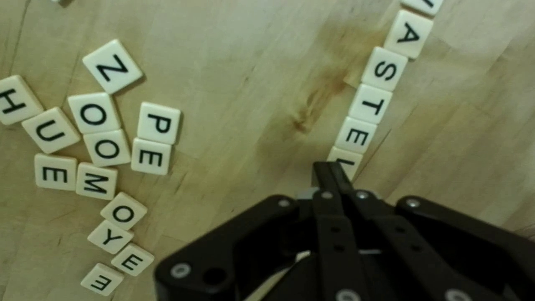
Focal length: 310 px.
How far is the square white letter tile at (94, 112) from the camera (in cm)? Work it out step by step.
True span ≈ 2.0 cm
Edges: (73, 115), (116, 110)
Span in the image = √((116 - 73)² + (115 - 110)²) = 43 px
Depth = focal length × true span / span in the image = 310 × 2.0 / 43 = 14.4 cm
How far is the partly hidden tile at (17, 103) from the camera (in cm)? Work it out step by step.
True span ≈ 2.0 cm
Edges: (9, 77), (23, 120)
Span in the image = √((23 - 9)² + (120 - 77)²) = 45 px
Depth = focal length × true span / span in the image = 310 × 2.0 / 45 = 13.8 cm
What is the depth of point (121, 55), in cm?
13.8
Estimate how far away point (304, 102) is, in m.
0.162
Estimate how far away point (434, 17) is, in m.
0.152
